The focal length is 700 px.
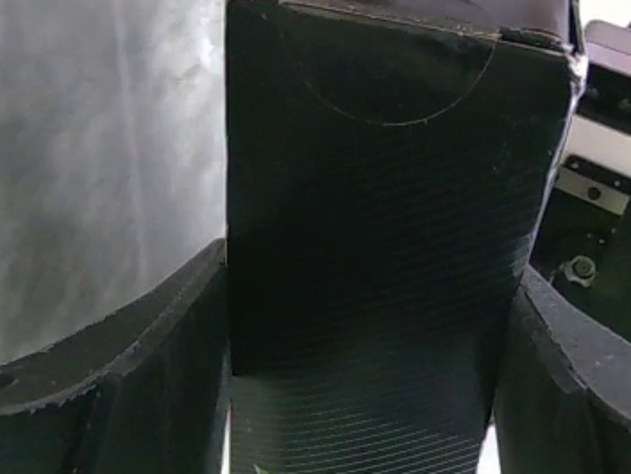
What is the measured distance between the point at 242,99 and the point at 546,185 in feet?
0.15

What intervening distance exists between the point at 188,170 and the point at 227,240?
170mm

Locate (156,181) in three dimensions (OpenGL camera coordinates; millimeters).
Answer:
(-56, 20, -257)

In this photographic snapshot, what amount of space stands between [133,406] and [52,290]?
12.5 centimetres

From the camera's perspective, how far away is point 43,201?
0.638ft

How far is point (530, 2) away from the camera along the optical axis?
10.5 cm

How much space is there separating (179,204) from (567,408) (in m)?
0.22

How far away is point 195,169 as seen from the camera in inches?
11.43

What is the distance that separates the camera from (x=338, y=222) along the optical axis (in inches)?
4.35

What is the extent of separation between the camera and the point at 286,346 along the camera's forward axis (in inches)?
4.98

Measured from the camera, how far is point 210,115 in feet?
0.99

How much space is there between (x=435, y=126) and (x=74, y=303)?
0.483 ft

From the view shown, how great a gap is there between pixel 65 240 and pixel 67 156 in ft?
0.08

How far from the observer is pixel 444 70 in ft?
0.30

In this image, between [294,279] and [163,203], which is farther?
[163,203]

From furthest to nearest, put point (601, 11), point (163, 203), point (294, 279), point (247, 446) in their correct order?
1. point (601, 11)
2. point (163, 203)
3. point (247, 446)
4. point (294, 279)

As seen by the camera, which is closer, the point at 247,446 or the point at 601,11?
the point at 247,446

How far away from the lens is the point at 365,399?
0.13 m

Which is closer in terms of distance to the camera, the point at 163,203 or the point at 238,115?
the point at 238,115

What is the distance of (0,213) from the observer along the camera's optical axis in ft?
0.58

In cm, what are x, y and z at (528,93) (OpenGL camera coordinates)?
(2.9, 1.9, -9.2)

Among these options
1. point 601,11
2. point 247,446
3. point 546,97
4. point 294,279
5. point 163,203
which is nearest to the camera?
point 546,97

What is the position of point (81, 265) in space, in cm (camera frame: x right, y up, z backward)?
(-6.8, -0.8, -21.4)
